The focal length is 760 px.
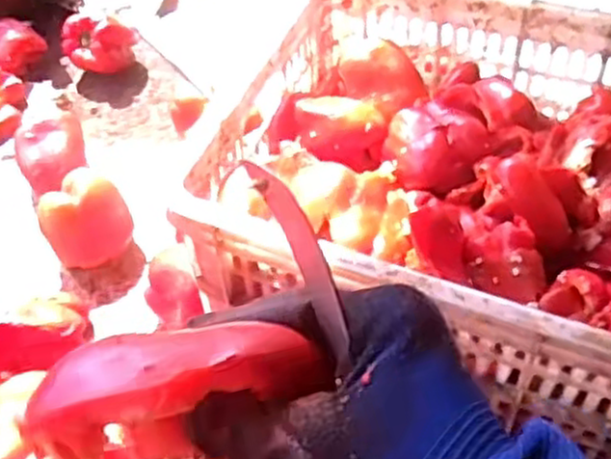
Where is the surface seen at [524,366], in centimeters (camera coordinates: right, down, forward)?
(15.9, 9.9, 55.4)

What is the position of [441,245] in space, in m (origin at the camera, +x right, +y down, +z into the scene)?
(0.106, 0.012, 0.592)

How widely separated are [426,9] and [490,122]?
0.147 metres

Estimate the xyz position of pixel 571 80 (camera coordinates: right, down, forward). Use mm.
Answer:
(263, -147, 746)

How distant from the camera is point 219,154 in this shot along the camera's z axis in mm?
639

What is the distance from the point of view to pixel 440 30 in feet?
2.538

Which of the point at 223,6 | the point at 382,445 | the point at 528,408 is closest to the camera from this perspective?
the point at 382,445

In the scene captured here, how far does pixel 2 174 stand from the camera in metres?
1.033

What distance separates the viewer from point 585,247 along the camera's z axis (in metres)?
0.652

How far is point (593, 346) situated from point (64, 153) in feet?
2.294

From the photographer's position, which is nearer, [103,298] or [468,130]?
[468,130]

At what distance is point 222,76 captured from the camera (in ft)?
3.853

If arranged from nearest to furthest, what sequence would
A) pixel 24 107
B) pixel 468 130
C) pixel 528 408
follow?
pixel 528 408
pixel 468 130
pixel 24 107

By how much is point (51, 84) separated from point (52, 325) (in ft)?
1.498

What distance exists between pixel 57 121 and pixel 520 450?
0.876 metres

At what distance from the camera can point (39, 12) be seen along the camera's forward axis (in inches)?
48.05

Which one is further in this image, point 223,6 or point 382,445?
point 223,6

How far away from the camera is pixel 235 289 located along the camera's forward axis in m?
0.630

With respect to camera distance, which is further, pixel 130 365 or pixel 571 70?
pixel 571 70

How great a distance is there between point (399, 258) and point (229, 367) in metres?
0.380

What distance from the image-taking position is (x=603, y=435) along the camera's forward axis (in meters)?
0.565

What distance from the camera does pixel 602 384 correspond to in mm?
528

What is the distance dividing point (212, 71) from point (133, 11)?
18.6 cm
